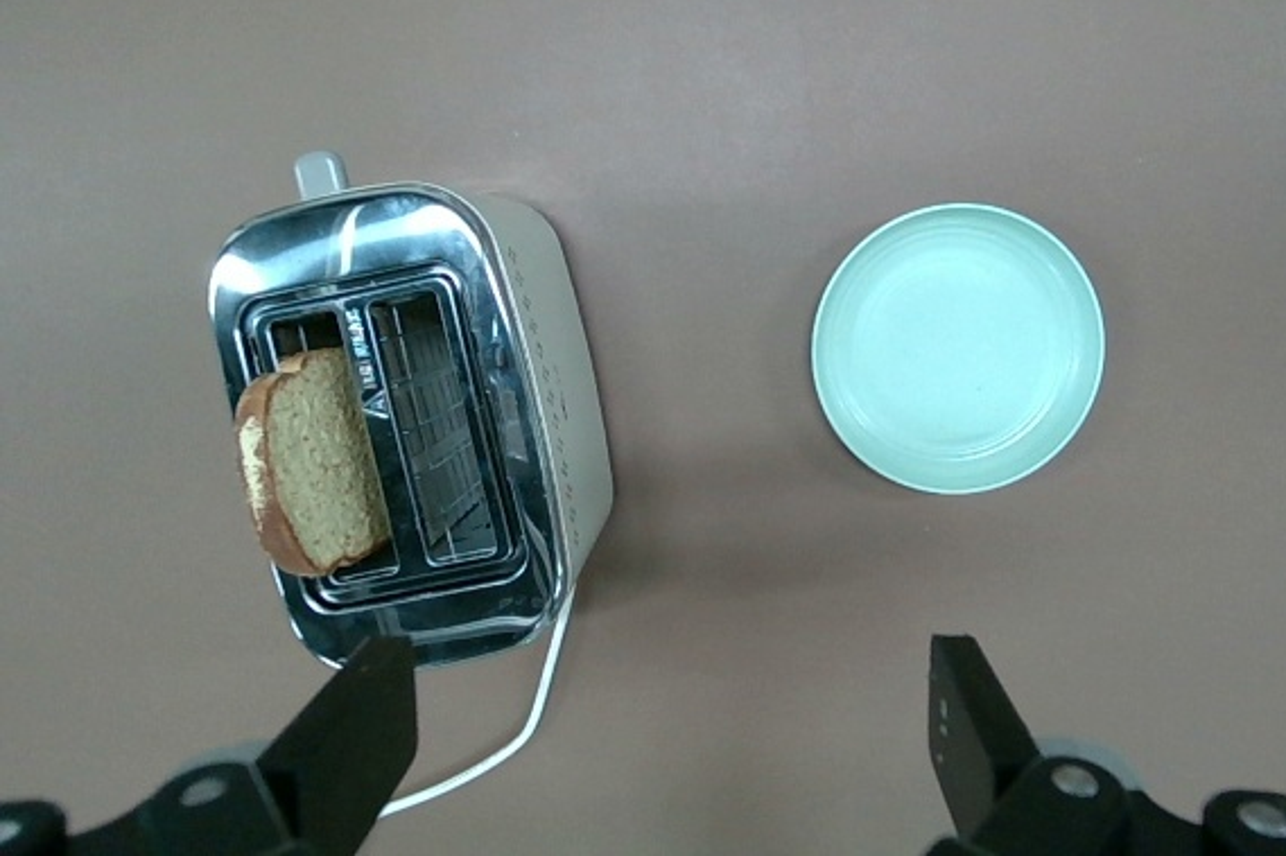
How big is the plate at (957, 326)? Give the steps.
True size ≈ 19.9 cm
Edge pixels: (812, 348), (1104, 348)
Size in the image = 1104 - 812 = 292 px
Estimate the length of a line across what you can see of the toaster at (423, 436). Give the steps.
True size ≈ 24.4 cm
Edge pixels: (363, 187), (476, 655)
Size in the image = sqrt((476 - 363)^2 + (655 - 187)^2) = 481 px
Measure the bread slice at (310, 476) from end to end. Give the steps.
True size ≈ 10.4 cm
Edge pixels: (282, 362), (334, 570)
Size in the image = sqrt((334 - 282)^2 + (570 - 362)^2) = 214 px
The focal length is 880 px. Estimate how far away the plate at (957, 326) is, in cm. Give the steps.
Distance from the camera = focal length * true size / size in the image = 880 * 19.9 / 292 = 60.0 cm
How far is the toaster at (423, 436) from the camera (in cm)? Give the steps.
Distance from the camera = focal length * true size / size in the image = 880 * 24.4 / 481 = 44.6 cm
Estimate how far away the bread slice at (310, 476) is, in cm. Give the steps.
Distance from the camera = focal length * true size / size in the image = 880 * 10.4 / 214 = 42.8 cm
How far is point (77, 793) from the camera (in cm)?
65.8
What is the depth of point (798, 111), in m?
0.60
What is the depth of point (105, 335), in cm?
62.4
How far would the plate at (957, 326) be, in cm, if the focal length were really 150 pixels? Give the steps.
Distance from the camera = focal length * true size / size in the image = 150 * 19.9 / 292 = 10.2 cm
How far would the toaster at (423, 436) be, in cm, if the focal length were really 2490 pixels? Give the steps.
Distance from the camera = focal length * true size / size in the image = 2490 * 24.4 / 481 = 126.3 cm
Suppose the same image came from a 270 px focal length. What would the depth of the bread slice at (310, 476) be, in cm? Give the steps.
Distance from the camera = focal length * true size / size in the image = 270 * 10.4 / 214 = 13.1 cm
